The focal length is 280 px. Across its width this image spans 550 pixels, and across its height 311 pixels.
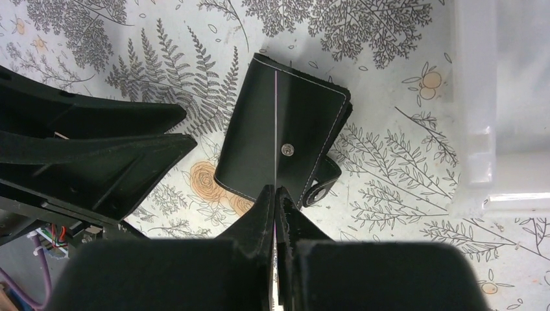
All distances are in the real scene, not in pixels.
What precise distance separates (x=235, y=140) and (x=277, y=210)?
4.36 inches

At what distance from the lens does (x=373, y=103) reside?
0.598 feet

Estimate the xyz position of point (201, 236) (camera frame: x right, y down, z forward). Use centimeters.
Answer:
(-7.7, 7.8, 28.2)

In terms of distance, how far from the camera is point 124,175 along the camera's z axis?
191 millimetres

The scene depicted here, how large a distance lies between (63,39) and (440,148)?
0.339 meters

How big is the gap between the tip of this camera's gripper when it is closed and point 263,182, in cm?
6.2

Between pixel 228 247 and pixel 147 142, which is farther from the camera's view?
pixel 147 142

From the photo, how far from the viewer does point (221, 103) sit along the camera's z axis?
0.225 meters

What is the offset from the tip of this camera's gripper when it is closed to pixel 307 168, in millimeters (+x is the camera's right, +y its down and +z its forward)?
(22, -11, 47)

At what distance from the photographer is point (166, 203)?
0.939ft

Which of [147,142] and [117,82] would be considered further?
[117,82]

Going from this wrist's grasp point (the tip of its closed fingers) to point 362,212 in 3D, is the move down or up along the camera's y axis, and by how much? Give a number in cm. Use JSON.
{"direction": "down", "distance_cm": 2.2}

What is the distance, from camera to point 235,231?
0.086 meters

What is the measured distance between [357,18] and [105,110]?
0.598ft

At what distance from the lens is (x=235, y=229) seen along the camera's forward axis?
88mm

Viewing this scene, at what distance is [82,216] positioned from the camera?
0.182 m

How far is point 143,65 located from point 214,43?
7.6 cm

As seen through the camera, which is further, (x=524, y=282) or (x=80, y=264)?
(x=524, y=282)

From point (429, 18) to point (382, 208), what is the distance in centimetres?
12.5

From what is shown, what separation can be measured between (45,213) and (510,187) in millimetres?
260

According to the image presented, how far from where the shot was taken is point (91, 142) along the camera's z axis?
6.73 inches

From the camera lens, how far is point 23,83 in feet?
0.590

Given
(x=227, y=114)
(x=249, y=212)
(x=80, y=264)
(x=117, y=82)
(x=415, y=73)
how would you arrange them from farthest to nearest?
1. (x=117, y=82)
2. (x=227, y=114)
3. (x=415, y=73)
4. (x=249, y=212)
5. (x=80, y=264)

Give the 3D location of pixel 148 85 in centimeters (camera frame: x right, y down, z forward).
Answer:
(-11.4, -6.5, 24.7)

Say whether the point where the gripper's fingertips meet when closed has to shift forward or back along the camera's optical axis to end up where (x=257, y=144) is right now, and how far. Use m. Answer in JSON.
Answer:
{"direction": "forward", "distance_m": 0.053}

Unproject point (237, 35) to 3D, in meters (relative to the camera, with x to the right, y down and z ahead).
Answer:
(-0.029, -0.089, 0.202)

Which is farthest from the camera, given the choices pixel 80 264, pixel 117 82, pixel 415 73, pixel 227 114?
pixel 117 82
